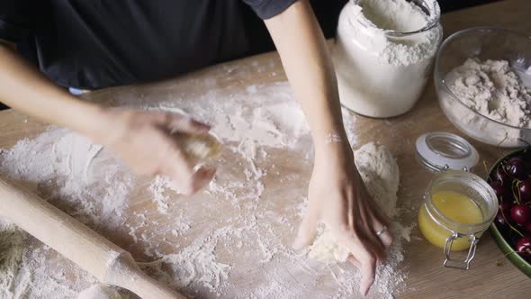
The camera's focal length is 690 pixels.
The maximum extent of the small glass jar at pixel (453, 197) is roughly 16.0 cm.
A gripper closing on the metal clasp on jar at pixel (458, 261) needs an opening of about 3.7 cm.
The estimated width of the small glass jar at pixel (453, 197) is 8.6 cm.
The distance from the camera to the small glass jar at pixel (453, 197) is 81.9 cm.
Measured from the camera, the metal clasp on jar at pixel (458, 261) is 81.2 cm away.
